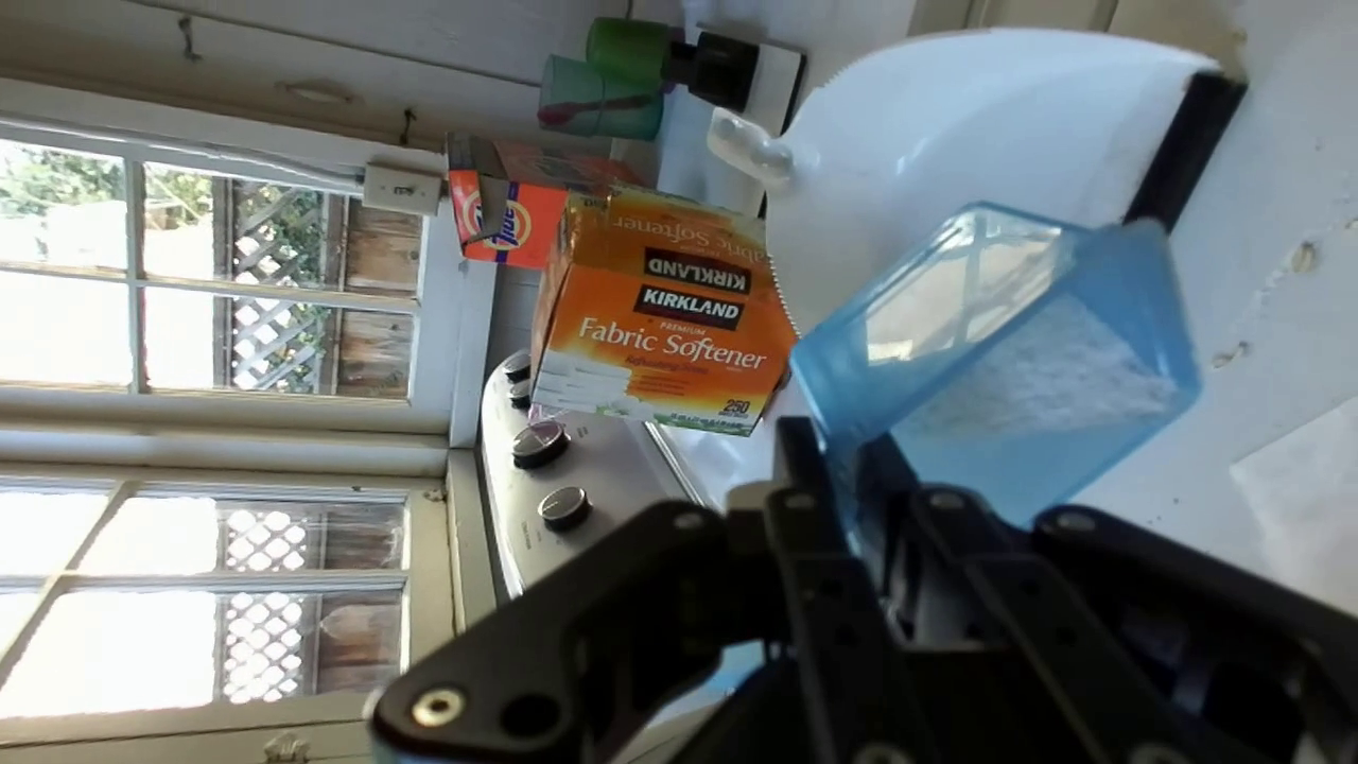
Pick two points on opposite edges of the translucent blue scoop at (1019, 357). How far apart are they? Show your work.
True size ≈ 7.3 cm
Endpoints: (817, 426), (1181, 303)
Size in pixels = √((1181 - 817)² + (426 - 303)²) = 384 px
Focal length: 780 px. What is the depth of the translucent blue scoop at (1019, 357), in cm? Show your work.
Depth = focal length · true size / size in pixels = 780 · 7.3 / 384 = 14.8 cm
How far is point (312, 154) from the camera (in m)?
1.223
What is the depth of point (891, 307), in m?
0.168
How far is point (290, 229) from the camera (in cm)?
161.5
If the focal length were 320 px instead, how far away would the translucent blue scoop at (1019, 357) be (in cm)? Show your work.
Depth = focal length · true size / size in pixels = 320 · 7.3 / 384 = 6.1 cm
